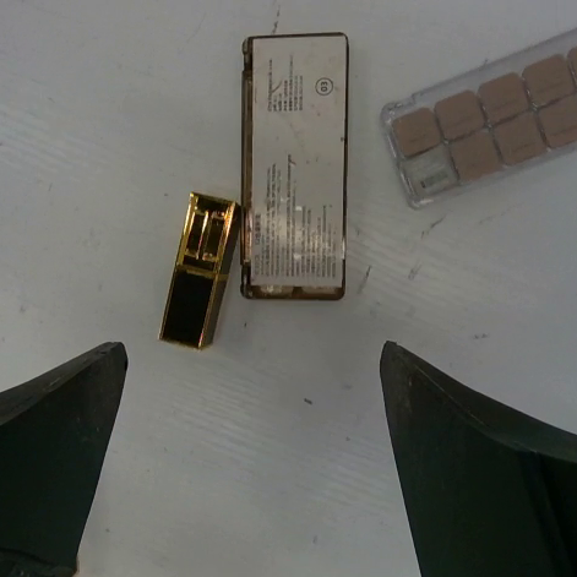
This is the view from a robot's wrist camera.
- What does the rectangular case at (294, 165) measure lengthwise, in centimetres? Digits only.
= 13.0
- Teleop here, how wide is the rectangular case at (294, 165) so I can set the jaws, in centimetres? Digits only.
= 5.2
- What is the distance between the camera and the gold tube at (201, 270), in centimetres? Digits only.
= 23.0
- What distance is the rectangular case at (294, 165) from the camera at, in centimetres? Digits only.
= 23.5
